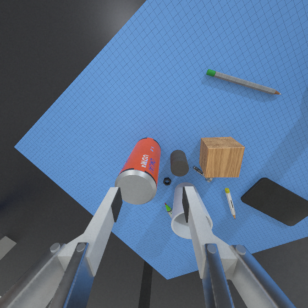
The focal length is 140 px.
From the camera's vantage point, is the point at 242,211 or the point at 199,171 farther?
the point at 242,211

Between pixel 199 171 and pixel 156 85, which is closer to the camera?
pixel 156 85

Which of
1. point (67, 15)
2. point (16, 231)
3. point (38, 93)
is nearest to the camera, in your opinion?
point (67, 15)

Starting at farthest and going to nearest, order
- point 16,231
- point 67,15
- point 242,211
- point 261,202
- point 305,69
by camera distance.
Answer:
point 16,231, point 67,15, point 242,211, point 261,202, point 305,69

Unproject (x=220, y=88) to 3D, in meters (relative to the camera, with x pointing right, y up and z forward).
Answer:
(0.112, 0.110, 0.240)

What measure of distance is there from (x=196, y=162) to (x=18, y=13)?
1.437 meters

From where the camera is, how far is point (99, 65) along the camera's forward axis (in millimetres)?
241

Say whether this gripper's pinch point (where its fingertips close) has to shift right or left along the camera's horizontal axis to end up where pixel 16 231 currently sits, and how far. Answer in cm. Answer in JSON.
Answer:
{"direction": "left", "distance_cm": 175.2}

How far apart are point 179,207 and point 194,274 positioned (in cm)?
226.8

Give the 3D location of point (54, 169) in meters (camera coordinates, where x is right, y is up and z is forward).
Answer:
(-0.235, -0.036, 0.338)

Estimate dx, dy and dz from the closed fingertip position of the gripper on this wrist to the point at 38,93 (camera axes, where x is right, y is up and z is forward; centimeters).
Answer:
(-88.3, 50.4, 95.5)

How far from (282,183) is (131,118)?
342 mm

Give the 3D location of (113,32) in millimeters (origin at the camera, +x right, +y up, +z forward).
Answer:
(-258, 763, 899)

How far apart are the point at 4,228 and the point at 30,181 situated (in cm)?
99.3

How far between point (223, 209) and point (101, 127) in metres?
0.334

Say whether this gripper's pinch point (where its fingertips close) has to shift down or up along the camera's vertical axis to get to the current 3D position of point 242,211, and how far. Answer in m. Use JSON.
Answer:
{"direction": "down", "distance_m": 0.097}

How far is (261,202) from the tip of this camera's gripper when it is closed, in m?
0.309

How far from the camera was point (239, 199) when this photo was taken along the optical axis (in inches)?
12.95

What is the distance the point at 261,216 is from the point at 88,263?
40.4 centimetres

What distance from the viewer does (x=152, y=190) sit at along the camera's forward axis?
172 millimetres

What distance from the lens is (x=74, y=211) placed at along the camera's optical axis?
1.591 m

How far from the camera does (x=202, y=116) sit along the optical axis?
261mm

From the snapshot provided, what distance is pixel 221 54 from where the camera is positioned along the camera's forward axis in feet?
0.725

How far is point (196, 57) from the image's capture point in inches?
8.87

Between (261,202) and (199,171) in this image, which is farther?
(261,202)

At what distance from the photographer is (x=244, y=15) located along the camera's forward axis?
201 mm

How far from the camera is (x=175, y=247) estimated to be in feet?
1.365
